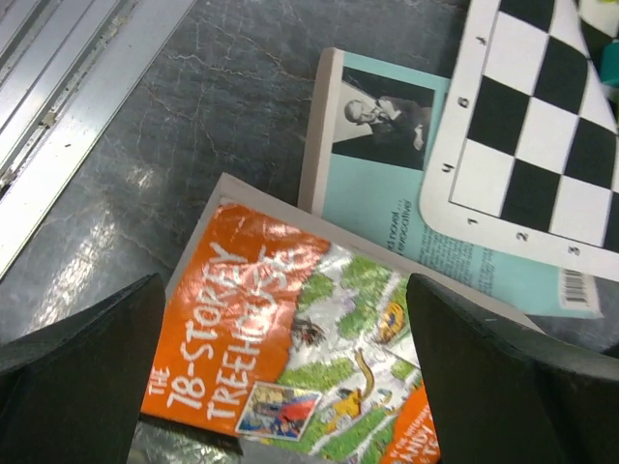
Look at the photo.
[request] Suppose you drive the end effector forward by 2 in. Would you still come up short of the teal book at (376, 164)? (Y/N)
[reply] Y
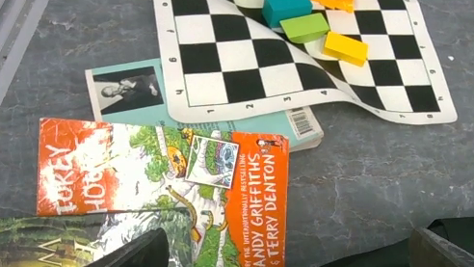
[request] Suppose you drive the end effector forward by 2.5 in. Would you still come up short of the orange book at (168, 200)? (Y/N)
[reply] Y
